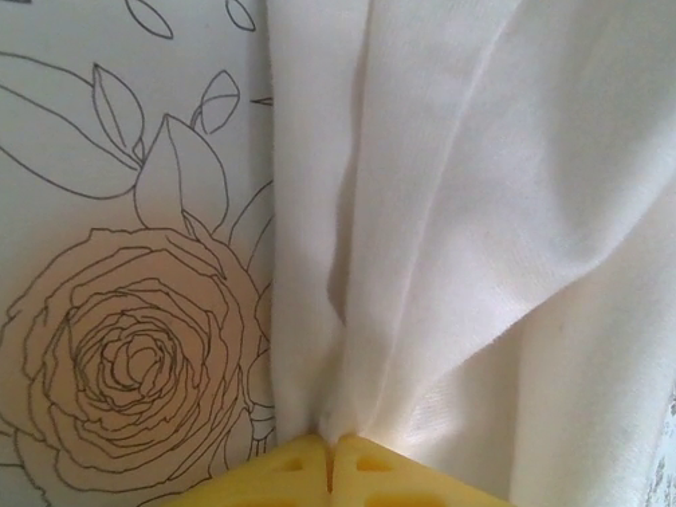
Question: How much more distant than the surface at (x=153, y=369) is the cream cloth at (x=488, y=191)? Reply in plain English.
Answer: Approximately 30 mm.

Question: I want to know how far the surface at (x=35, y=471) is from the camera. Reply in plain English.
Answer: Approximately 63 mm.

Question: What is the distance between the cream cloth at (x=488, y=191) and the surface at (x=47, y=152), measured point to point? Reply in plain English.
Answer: Best guess: 77 mm.

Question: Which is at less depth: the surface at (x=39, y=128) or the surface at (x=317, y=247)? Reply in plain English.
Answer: That's the surface at (x=39, y=128).

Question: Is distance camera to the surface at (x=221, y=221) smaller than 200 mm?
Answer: Yes

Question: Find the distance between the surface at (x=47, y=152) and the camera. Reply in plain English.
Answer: Close to 62 mm.

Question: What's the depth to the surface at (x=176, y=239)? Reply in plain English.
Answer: Looks like 75 mm.

